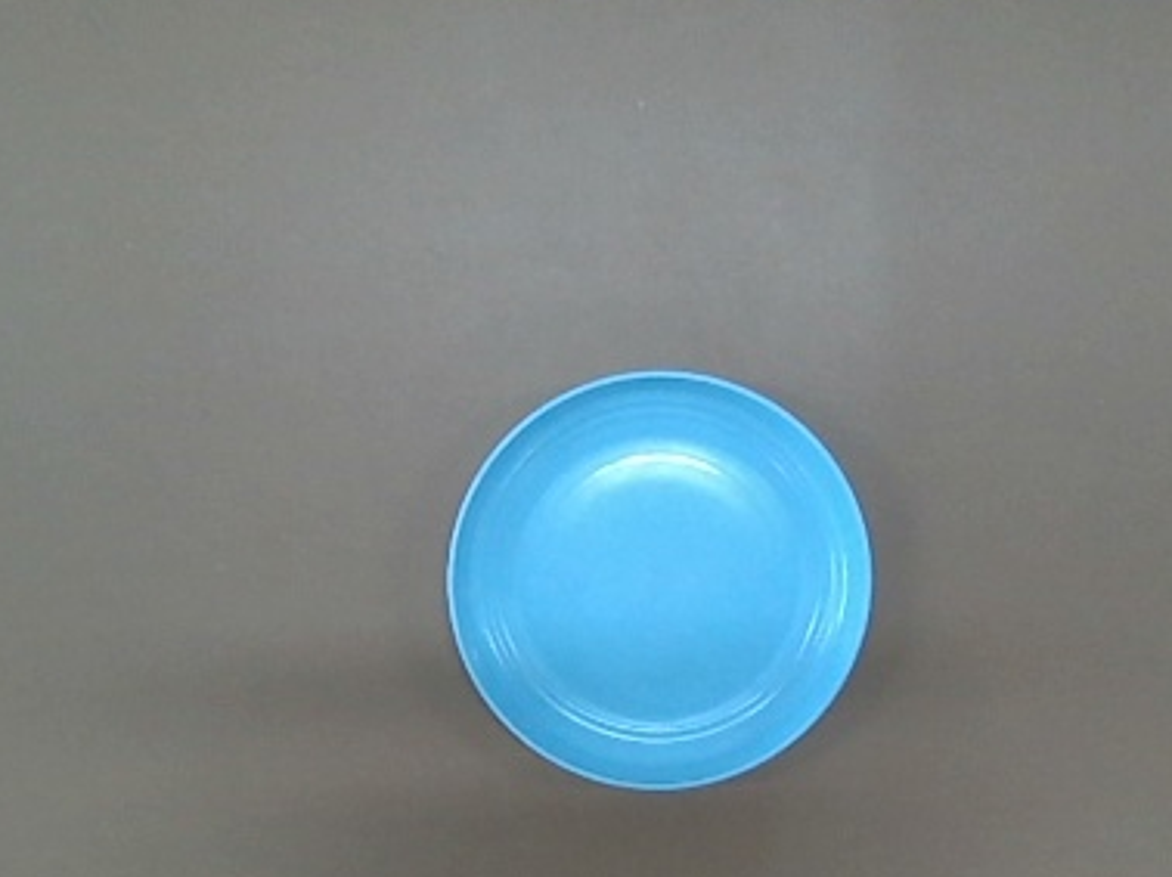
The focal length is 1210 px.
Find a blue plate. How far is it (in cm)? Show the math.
Pixel: (658, 550)
Edges: (451, 581), (869, 581)
Size in the image = 869 − 451 = 418 px
Real size ≈ 19.5 cm
Distance = focal length × real size ÷ size in the image = 1210 × 19.5 ÷ 418 = 56.4 cm
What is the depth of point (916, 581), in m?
0.584
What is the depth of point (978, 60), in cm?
55.4
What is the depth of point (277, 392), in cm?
56.9
